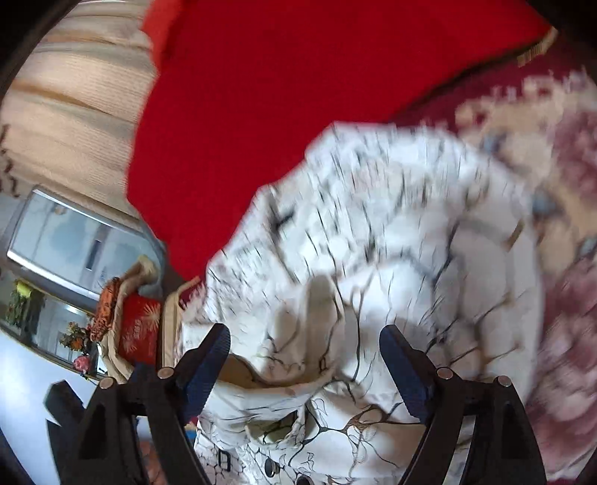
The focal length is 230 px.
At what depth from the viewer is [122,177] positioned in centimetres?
88.1

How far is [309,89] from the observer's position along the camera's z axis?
293 mm

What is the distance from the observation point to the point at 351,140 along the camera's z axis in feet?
0.60

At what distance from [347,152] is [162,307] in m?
0.98

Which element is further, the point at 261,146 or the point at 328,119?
the point at 261,146

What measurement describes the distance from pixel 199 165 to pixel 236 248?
0.31 metres

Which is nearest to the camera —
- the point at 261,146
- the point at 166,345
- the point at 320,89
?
the point at 320,89

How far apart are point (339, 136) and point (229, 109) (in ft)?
1.03

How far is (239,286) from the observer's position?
330 millimetres

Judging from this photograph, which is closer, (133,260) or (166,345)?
(166,345)

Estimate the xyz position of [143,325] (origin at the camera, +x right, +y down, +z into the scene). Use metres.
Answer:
(-0.643, 0.262, 0.767)

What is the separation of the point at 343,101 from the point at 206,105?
1.011ft

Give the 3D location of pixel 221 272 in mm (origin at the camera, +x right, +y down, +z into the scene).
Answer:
(-121, 17, 343)

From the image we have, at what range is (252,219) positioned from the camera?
0.31 m

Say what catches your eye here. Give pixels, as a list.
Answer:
- coat (373, 231)

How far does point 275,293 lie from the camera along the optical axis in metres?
0.25

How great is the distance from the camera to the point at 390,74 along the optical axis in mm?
222

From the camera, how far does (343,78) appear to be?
10.21 inches
